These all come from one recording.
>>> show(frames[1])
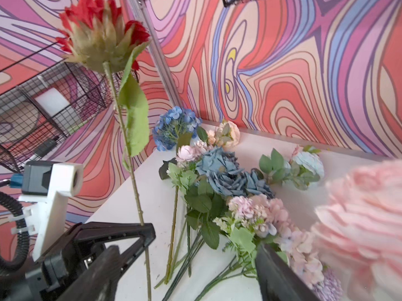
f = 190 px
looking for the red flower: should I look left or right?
left
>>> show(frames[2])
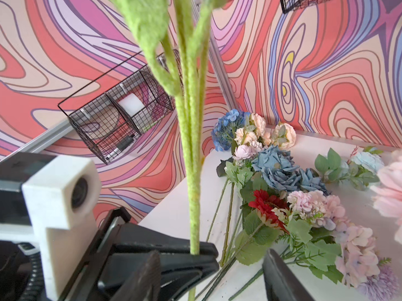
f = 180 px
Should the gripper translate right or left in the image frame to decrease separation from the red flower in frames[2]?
right
